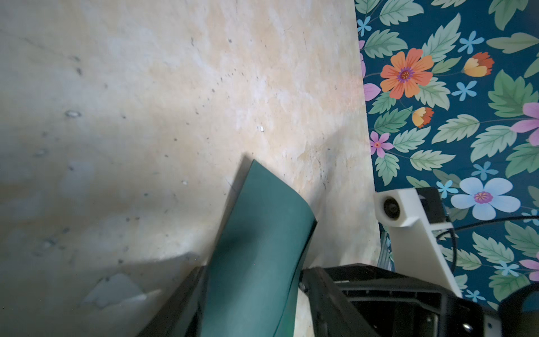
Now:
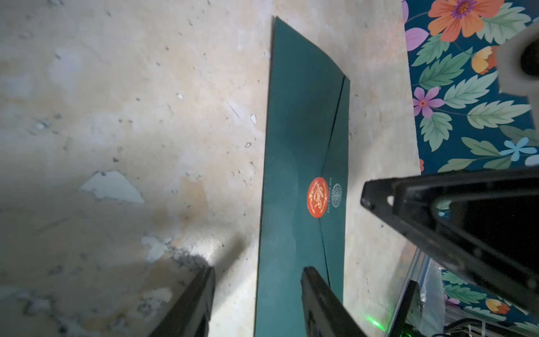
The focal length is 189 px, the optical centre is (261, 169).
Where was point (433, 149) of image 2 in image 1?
[385, 184]
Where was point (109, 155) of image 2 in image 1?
[115, 258]
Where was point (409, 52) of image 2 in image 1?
[367, 102]
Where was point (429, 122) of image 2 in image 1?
[382, 161]
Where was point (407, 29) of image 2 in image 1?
[365, 82]
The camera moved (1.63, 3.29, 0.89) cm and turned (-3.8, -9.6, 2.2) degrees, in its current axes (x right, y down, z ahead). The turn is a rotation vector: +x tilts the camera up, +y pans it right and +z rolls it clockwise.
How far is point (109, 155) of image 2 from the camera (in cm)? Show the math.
In image 1: (115, 258)
Lens distortion: small, but non-square pixels can throw off triangulation
Depth: about 7.1 cm
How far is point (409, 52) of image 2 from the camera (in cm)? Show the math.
In image 1: (367, 102)
Lens distortion: small, but non-square pixels can throw off triangulation
Depth: about 39.3 cm
